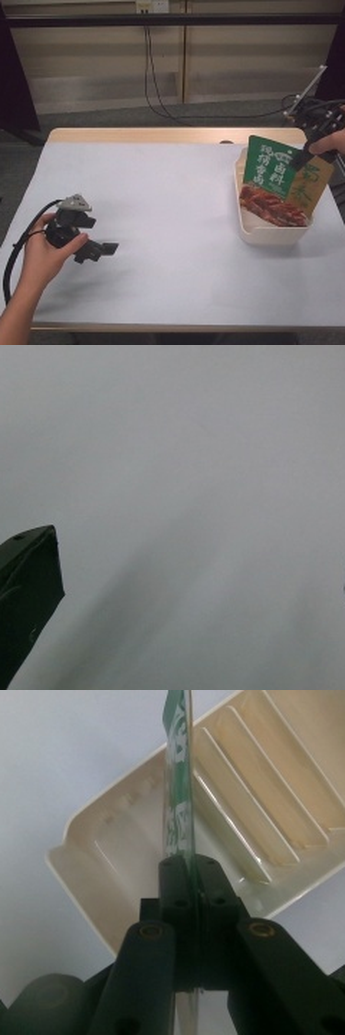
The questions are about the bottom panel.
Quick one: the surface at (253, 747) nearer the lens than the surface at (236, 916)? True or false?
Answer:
False.
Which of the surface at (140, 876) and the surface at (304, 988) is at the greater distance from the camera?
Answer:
The surface at (140, 876).
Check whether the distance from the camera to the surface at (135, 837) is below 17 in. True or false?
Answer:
True.
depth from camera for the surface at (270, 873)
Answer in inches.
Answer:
About 11.1 in.
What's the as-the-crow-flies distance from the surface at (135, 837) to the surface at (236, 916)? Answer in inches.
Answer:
About 8.7 in.
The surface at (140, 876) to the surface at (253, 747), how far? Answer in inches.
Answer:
About 6.0 in.
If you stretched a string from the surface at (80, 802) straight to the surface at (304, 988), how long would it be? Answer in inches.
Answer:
About 10.9 in.
